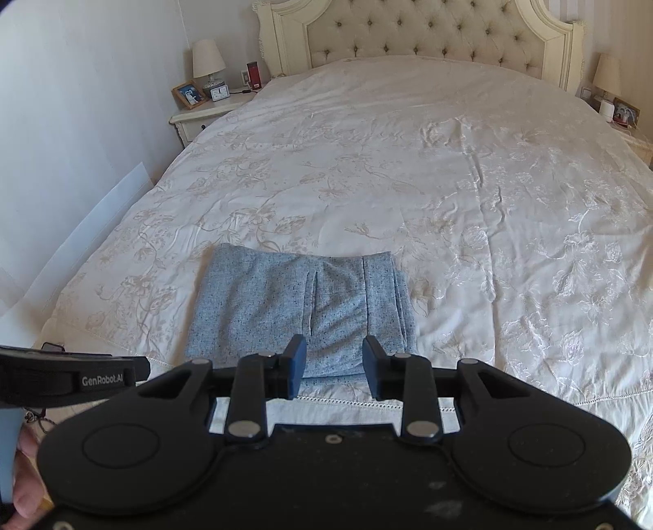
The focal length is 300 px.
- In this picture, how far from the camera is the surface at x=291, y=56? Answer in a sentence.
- It's about 127.6 cm away.
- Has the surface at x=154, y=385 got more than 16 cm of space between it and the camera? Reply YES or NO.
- NO.
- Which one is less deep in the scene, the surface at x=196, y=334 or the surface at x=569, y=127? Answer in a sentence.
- It's the surface at x=196, y=334.
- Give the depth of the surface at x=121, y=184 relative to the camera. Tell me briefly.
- Close to 118.9 cm.
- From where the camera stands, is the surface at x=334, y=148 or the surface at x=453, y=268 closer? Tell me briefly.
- The surface at x=453, y=268.
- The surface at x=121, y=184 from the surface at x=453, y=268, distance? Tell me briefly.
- About 150.5 cm, straight-line.
